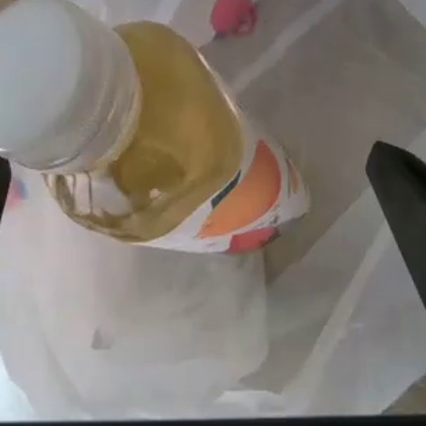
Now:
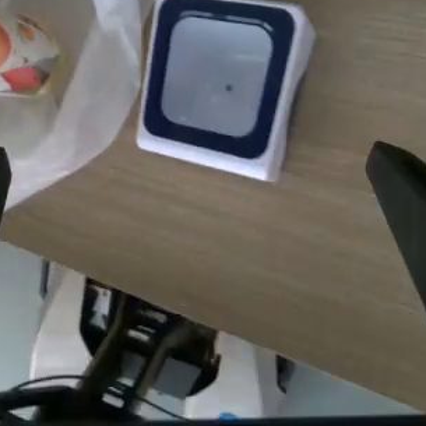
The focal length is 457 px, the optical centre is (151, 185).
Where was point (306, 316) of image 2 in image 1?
out of view
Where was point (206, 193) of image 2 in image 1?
out of view
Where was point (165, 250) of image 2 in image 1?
out of view
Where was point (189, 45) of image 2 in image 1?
out of view
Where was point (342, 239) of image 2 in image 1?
out of view
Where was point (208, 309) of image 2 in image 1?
out of view
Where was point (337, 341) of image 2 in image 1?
out of view
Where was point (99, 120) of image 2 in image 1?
[370, 387]
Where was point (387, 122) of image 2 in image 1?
out of view
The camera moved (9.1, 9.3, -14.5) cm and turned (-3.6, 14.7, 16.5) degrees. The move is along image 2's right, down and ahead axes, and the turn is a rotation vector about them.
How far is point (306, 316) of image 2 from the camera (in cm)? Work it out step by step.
Match in image 1: out of view, so can't triangulate
Estimated depth ≈ 30.8 cm
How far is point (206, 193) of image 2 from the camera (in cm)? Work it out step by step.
Match in image 1: out of view, so can't triangulate
Estimated depth ≈ 33.4 cm
